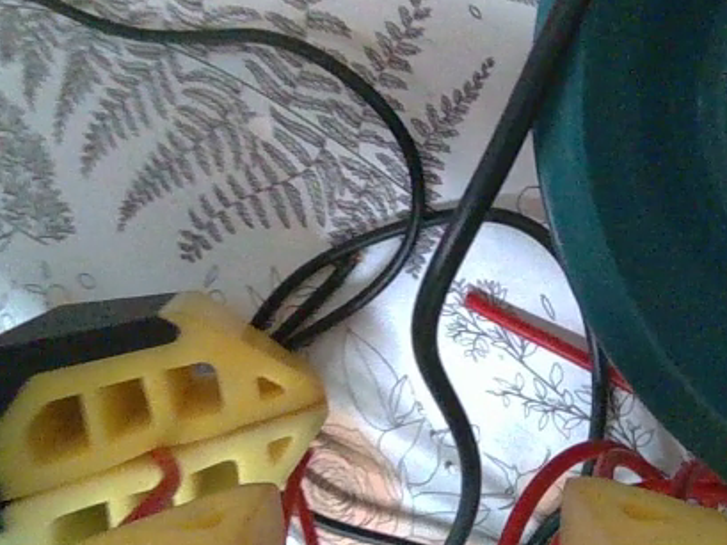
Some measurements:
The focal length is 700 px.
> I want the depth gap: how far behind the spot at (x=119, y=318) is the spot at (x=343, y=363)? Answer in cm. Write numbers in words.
Three centimetres.
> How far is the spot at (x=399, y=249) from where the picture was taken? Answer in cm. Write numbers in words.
Fifteen centimetres.
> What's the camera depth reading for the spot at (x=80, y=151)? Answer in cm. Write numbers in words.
Nineteen centimetres.
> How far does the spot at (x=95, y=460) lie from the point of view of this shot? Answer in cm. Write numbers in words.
Thirteen centimetres.
